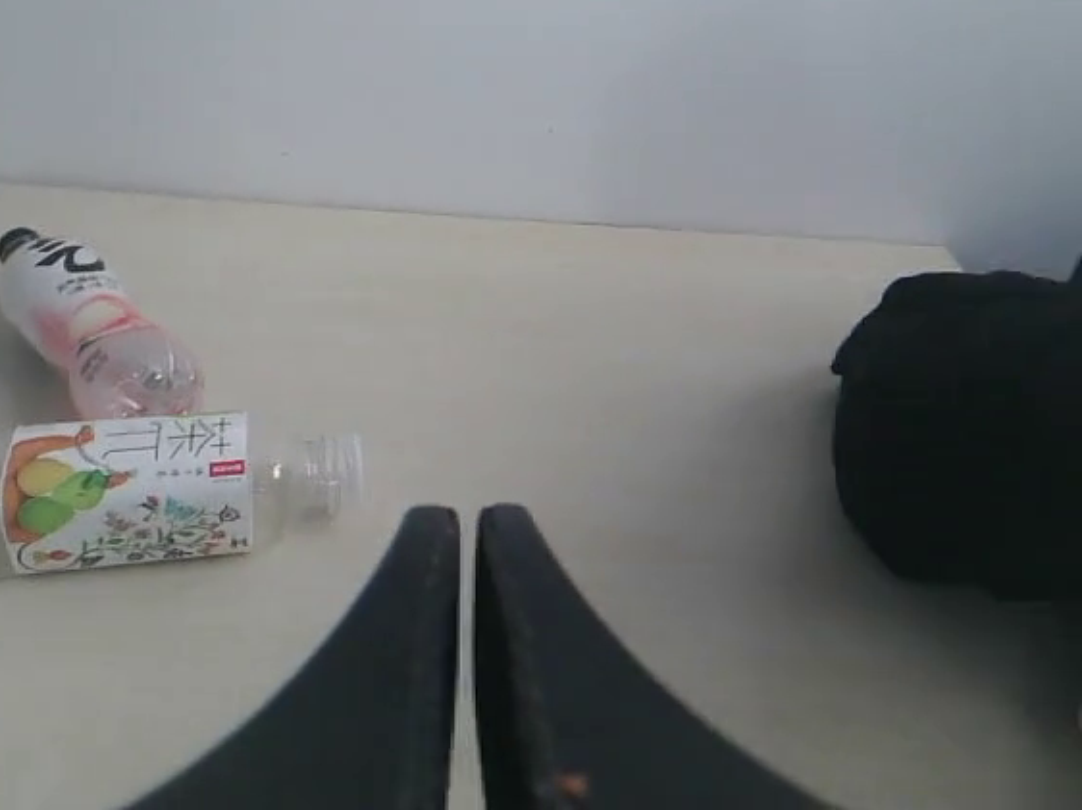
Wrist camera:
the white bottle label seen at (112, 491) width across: 69 mm
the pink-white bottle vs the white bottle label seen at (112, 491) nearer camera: The white bottle label
